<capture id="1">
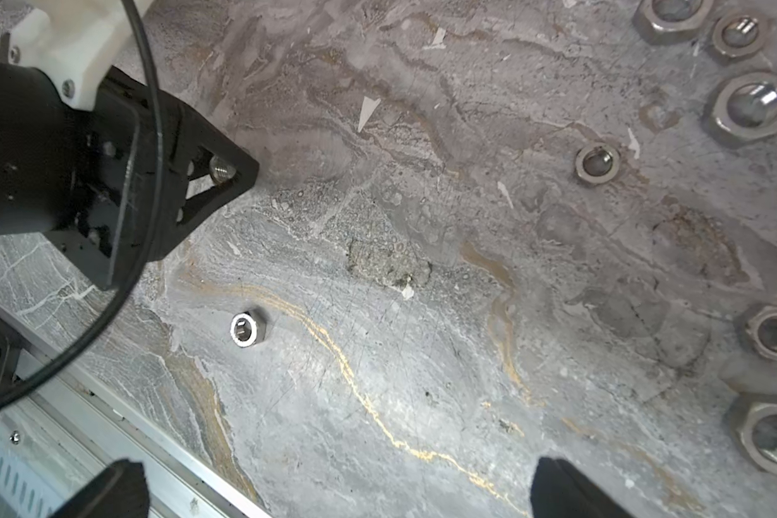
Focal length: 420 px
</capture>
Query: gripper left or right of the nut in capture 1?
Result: left
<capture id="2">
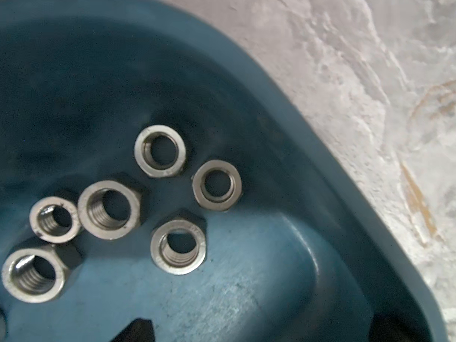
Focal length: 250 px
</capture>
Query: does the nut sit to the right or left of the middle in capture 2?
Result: left
